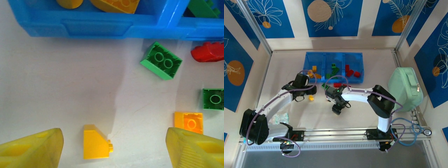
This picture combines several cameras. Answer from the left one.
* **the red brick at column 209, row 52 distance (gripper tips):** 7.3 in
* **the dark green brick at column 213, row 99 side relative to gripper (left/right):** right
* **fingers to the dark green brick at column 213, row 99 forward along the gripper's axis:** 4.1 in
